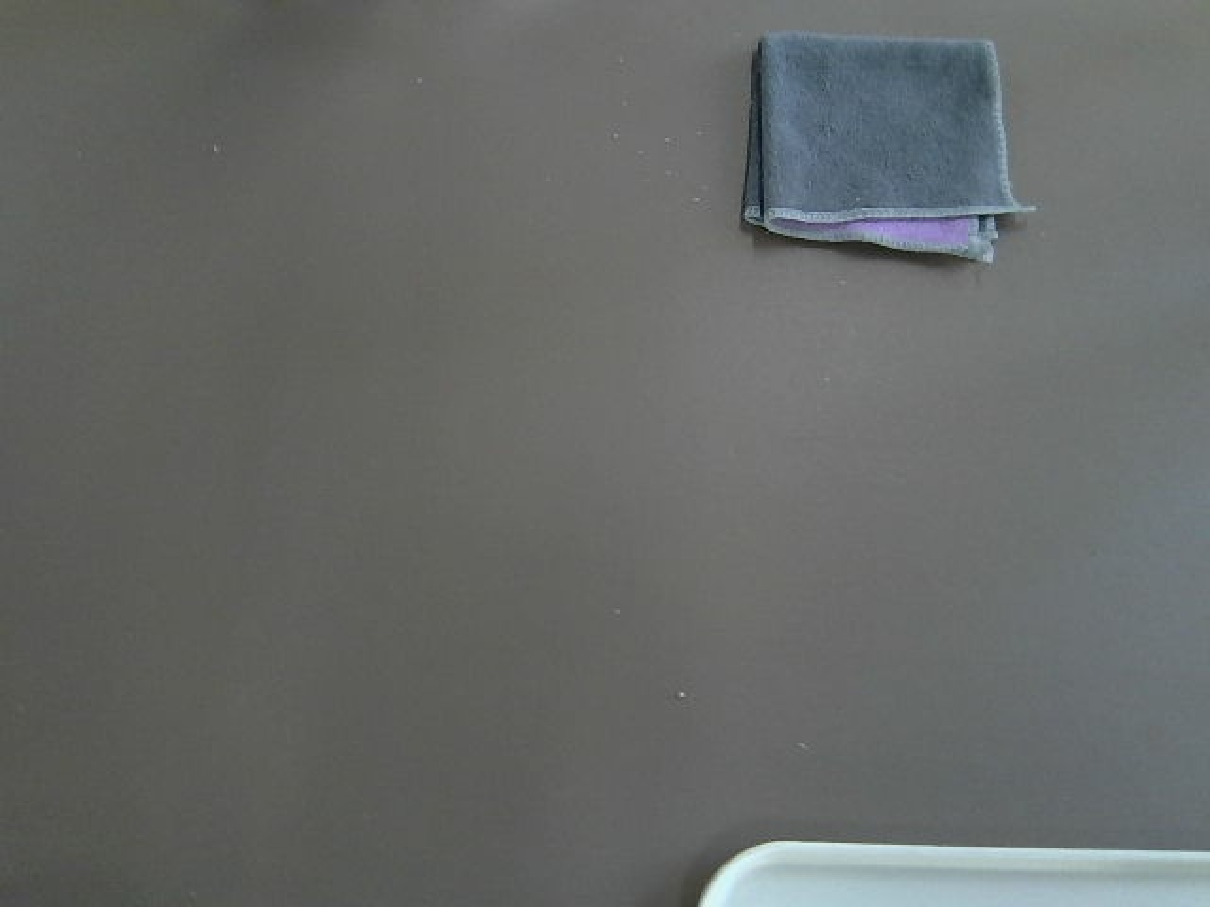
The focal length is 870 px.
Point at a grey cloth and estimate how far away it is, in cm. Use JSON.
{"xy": [872, 144], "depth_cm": 43.9}
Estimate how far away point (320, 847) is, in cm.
34.0
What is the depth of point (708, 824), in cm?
34.1
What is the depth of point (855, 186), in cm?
43.0
